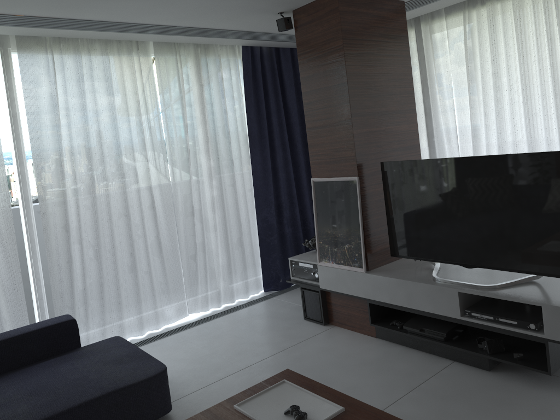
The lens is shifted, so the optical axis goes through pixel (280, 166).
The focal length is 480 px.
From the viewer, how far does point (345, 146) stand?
141 inches

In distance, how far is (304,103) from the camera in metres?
3.86

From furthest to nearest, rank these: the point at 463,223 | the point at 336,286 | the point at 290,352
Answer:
the point at 336,286, the point at 290,352, the point at 463,223

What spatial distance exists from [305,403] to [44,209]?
8.54ft

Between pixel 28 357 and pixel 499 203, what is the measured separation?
10.1 ft

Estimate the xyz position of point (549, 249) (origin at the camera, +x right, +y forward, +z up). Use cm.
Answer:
(150, 269, -46)

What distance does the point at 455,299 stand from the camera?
295 cm

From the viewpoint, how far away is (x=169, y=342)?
3.97 m

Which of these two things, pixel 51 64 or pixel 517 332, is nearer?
pixel 517 332

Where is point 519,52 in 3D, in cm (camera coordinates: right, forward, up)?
(196, 396, 93)

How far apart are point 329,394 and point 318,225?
5.79ft

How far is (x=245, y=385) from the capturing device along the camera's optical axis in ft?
10.1

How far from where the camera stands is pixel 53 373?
2832 mm

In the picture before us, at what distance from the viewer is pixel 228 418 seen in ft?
6.91

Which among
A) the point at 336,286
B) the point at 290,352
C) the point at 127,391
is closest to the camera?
the point at 127,391

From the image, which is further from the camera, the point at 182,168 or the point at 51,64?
the point at 182,168

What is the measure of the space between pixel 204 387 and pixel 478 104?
325 cm

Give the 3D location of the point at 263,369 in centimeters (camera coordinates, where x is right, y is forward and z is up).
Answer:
(-11, 328, -138)

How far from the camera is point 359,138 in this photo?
3541mm

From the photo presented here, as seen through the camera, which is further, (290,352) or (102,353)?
(290,352)

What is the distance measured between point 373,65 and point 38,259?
302cm

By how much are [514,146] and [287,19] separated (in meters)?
2.19

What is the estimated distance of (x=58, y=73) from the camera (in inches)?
152
